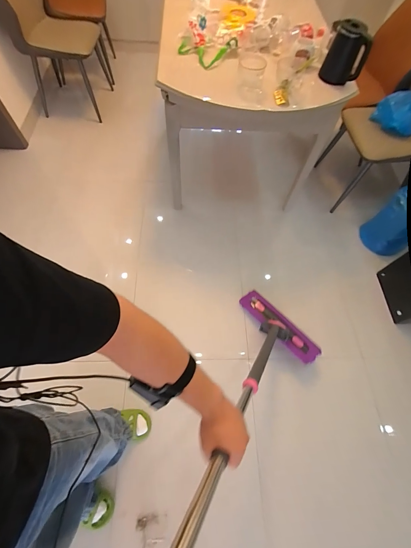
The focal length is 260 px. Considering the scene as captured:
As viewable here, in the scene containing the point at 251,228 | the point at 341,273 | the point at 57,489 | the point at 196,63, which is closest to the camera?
the point at 57,489

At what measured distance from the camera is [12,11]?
1.511 metres

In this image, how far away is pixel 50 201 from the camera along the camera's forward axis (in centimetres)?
209.1

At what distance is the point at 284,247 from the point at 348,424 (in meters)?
1.209

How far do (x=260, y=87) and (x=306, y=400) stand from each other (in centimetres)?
133.4

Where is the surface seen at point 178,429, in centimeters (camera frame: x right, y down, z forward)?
(-12.6, 73.5, 122.2)

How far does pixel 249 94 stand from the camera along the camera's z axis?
1.100 meters

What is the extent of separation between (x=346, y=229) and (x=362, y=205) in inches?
6.50

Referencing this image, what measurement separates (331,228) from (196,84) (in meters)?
1.189

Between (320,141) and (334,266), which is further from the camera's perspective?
(334,266)

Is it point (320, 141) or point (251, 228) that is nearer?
point (320, 141)

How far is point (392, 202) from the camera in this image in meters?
1.378

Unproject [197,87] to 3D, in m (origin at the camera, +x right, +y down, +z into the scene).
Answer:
(-0.041, -0.976, 1.352)

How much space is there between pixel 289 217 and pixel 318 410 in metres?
1.249

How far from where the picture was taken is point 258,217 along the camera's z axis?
199.8 centimetres

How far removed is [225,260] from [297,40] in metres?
1.419

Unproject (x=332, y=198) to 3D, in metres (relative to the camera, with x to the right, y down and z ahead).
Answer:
(0.821, -0.485, 1.667)

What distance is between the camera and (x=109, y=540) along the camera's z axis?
0.929 meters

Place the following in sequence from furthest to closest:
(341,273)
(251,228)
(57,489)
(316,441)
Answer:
(251,228)
(341,273)
(316,441)
(57,489)

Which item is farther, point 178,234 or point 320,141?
point 178,234

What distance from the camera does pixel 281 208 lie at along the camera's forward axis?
1870 mm

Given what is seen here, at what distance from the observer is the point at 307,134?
141.3cm

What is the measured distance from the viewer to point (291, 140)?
59.10 inches
